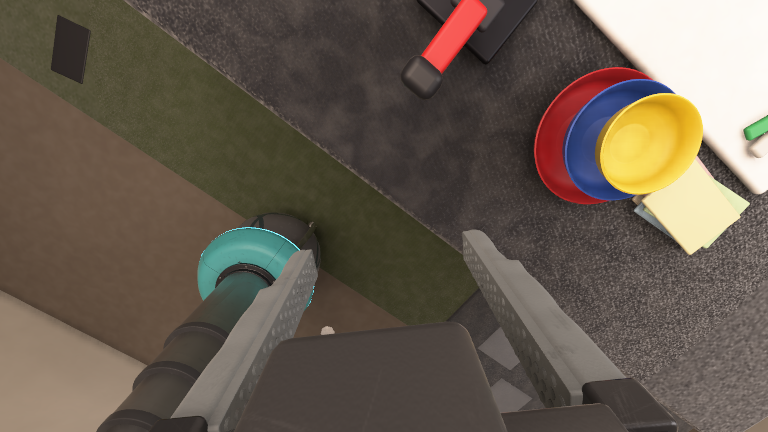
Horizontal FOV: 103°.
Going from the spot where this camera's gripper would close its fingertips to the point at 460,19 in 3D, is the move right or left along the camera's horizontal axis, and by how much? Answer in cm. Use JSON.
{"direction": "right", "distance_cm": 7.6}

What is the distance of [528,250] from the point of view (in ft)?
1.73

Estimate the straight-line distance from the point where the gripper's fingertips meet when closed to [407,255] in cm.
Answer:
116.4

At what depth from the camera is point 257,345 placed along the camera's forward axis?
9.7 centimetres

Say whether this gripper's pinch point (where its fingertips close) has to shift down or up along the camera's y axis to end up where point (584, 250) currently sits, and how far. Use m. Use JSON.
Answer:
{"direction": "down", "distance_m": 0.039}

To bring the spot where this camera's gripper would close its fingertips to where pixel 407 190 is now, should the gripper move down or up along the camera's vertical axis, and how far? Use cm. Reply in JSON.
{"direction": "up", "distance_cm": 6.2}

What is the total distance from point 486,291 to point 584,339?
0.05 metres

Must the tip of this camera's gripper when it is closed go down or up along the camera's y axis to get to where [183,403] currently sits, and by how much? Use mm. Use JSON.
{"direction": "down", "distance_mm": 28}

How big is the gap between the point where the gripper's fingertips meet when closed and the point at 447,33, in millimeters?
267

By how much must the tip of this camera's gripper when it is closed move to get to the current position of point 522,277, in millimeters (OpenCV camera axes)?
(49, 2, -54)

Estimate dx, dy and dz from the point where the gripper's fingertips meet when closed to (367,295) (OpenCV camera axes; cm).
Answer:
(-7.7, 33.9, 121.3)

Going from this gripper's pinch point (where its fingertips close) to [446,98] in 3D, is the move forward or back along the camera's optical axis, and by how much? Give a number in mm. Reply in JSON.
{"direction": "forward", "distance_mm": 283}

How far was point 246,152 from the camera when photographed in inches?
46.32

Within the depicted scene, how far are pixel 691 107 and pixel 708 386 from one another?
646mm

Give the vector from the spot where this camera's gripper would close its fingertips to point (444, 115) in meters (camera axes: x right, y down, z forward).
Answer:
(0.088, -0.172, 0.290)

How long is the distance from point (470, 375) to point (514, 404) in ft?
6.27

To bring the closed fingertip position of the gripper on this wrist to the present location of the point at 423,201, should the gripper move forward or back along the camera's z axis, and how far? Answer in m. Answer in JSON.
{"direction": "forward", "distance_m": 0.333}

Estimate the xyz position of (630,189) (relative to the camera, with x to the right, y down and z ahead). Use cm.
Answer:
(29.4, -3.2, 36.4)

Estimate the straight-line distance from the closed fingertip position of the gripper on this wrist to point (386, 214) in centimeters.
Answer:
109.1

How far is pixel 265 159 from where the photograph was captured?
118.5cm
